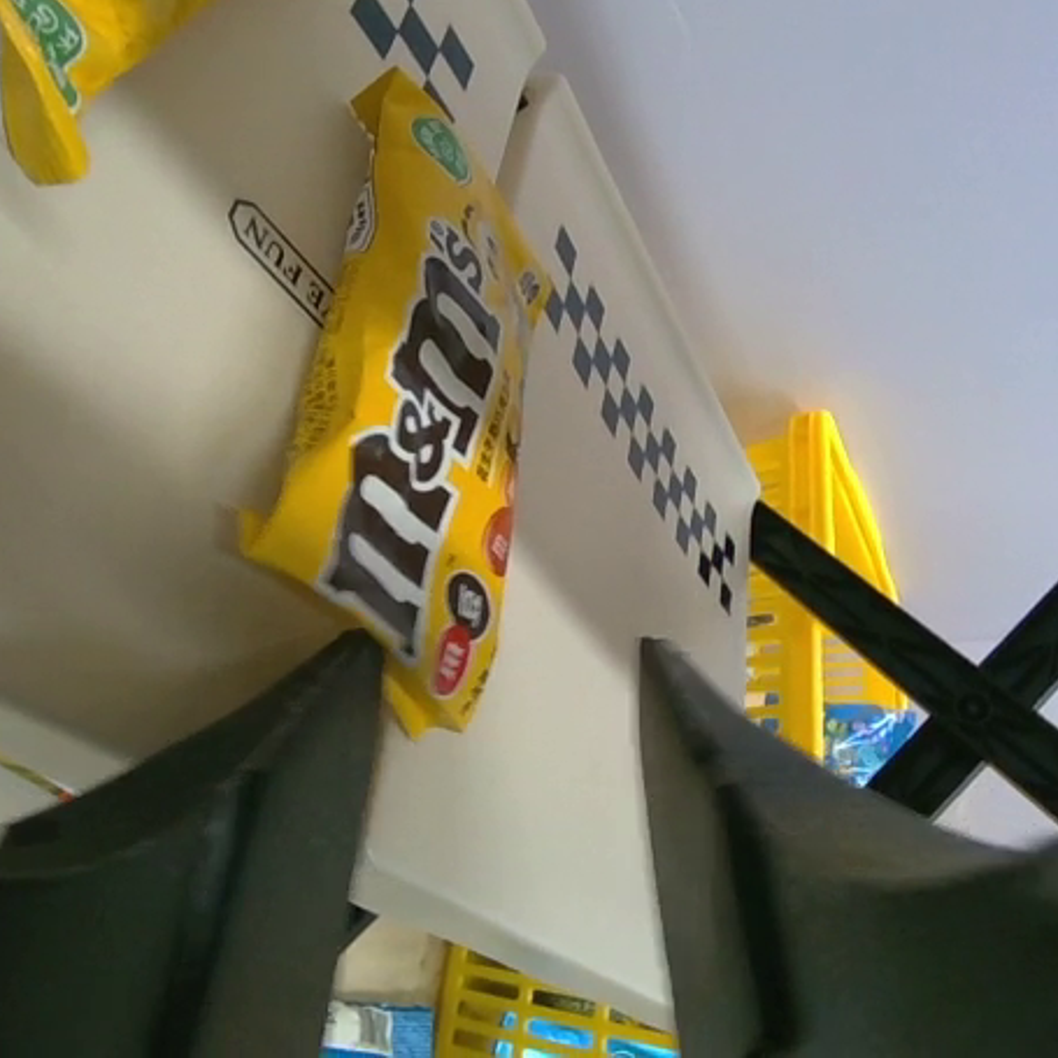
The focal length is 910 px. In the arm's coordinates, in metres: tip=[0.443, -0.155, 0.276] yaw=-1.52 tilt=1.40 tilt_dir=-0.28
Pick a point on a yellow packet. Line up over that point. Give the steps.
Yellow packet: at (389, 517)
Going straight down, the gripper lands at: (427, 665)
Offset right in the image ~ -0.014 m
Offset up in the image ~ 0.022 m
Image right, in the arm's axes = (cos(yaw), sin(yaw)) = (cos(-1.52), sin(-1.52)) = (0.051, -0.999)
Image up, in the arm's axes = (-sin(yaw), cos(yaw)) = (0.999, 0.051)
Move = offset right * image right + offset up * image up = -0.014 * (0.051, -0.999) + 0.022 * (0.999, 0.051) = (0.021, 0.015) m
New position = tip + move = (0.443, -0.155) + (0.021, 0.015) = (0.464, -0.140) m
Length of the move = sqrt(0.021**2 + 0.015**2) = 0.026 m
Lined up before moving (within 0.02 m)? 0.026 >= 0.02, so no
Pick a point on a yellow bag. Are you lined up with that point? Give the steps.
Yellow bag: at (54, 17)
Going straight down, the gripper lands at: (427, 665)
Offset right in the image ~ -0.088 m
Offset up in the image ~ 0.053 m
Image right, in the arm's axes = (cos(yaw), sin(yaw)) = (cos(-1.52), sin(-1.52)) = (0.051, -0.999)
Image up, in the arm's axes = (-sin(yaw), cos(yaw)) = (0.999, 0.051)
Move = offset right * image right + offset up * image up = -0.088 * (0.051, -0.999) + 0.053 * (0.999, 0.051) = (0.048, 0.091) m
New position = tip + move = (0.443, -0.155) + (0.048, 0.091) = (0.491, -0.064) m
Length of the move = sqrt(0.048**2 + 0.091**2) = 0.103 m
Lined up (within 0.02 m)? 0.103 >= 0.02, so no
